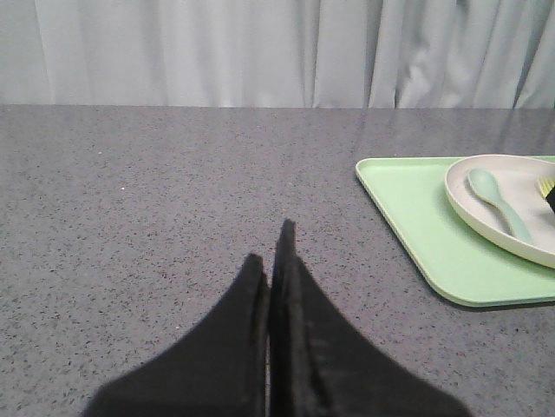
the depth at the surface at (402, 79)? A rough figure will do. 0.81 m.
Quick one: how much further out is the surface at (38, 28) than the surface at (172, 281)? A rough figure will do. 0.28 m.
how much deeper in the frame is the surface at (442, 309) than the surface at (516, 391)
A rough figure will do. 0.06 m.
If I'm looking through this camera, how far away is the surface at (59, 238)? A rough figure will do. 0.41 m.
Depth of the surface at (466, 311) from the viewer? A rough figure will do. 0.36 m.
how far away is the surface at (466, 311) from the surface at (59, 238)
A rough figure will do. 0.38 m.
